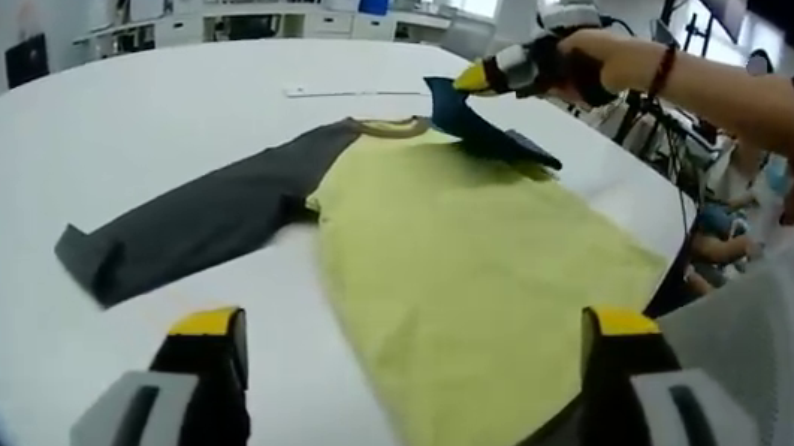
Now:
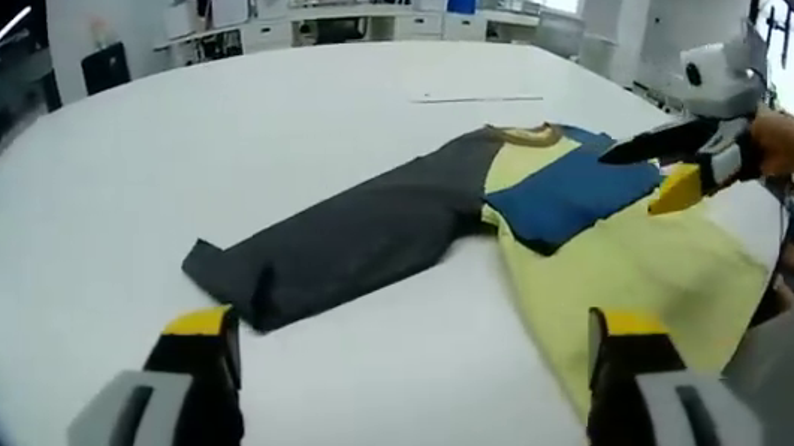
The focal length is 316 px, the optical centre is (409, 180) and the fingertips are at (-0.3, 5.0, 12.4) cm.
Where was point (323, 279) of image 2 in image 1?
[156, 260]
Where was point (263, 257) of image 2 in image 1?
[114, 240]
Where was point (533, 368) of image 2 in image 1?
[339, 359]
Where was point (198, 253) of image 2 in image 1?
[66, 237]
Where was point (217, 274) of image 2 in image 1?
[78, 256]
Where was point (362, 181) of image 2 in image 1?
[213, 170]
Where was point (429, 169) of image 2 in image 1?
[275, 160]
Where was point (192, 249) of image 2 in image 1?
[62, 233]
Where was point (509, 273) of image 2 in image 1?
[323, 260]
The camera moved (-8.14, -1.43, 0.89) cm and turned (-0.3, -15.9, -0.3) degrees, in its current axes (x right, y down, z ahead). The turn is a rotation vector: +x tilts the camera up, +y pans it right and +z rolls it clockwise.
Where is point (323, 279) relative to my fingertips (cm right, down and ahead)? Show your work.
Same point in image 1: (156, 260)
Lens distortion: too large to triangulate
Depth ≈ 23.7 cm
Right of the camera ≈ -6.9 cm
Down from the camera ≈ 7.8 cm
From the fingertips = (right, down, depth) − fingertips = (-6.9, 7.8, 23.7) − (-0.3, 5.0, 12.4) = (-6.6, 2.8, 11.3) cm
Would closing now pinch that exact spot? no
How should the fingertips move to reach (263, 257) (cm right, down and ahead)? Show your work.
Same point in image 1: (114, 240)
Lens distortion: too large to triangulate
Depth ≈ 24.9 cm
Right of the camera ≈ -12.7 cm
Down from the camera ≈ 6.7 cm
From the fingertips = (right, down, depth) − fingertips = (-12.7, 6.7, 24.9) − (-0.3, 5.0, 12.4) = (-12.4, 1.7, 12.5) cm
Would closing now pinch that exact spot? no
